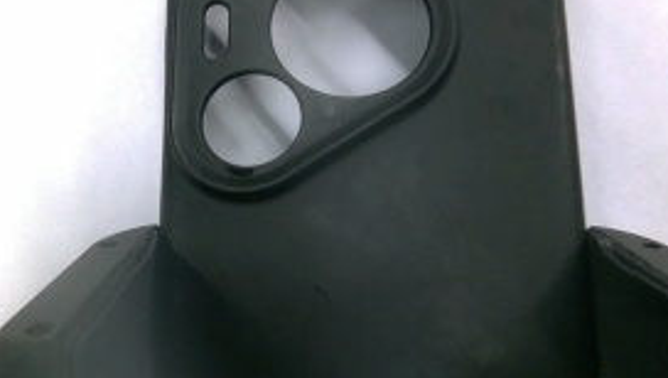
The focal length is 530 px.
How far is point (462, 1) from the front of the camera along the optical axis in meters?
0.092

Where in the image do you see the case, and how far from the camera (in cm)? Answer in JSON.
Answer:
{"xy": [379, 234], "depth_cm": 8.5}

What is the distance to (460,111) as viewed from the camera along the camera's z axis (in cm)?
8.9

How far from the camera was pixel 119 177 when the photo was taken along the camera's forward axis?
0.390 feet

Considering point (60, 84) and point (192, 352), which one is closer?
point (192, 352)

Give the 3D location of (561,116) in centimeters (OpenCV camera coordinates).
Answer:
(3.7, -1.2, 9.0)

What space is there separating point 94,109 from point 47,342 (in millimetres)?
77

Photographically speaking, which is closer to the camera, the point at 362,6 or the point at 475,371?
the point at 475,371

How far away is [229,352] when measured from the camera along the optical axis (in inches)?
3.26

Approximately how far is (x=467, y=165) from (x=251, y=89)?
1.72 inches

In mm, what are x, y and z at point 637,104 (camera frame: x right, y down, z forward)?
(68, -19, 122)

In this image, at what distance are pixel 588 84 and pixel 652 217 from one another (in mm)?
32

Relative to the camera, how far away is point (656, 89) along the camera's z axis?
12.3 centimetres

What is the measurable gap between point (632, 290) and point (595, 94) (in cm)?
6.0

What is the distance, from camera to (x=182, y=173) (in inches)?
3.49

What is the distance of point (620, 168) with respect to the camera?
0.119m

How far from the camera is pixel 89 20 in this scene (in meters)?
0.129
